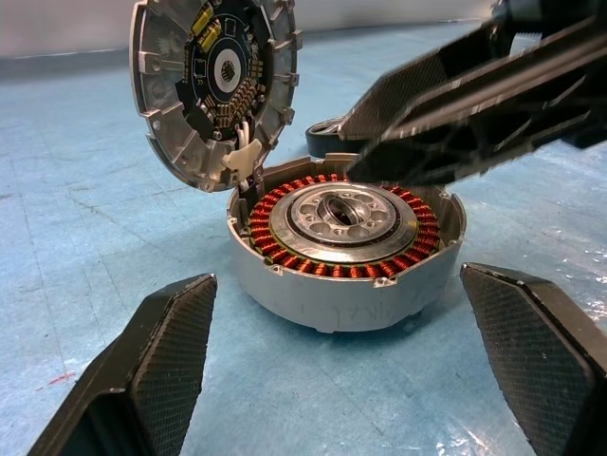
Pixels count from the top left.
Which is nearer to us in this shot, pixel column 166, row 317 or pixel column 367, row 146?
pixel column 166, row 317

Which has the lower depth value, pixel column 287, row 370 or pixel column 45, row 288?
pixel column 287, row 370

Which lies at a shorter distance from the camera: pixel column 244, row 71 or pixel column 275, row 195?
pixel column 244, row 71

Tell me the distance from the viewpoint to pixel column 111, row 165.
0.252 meters

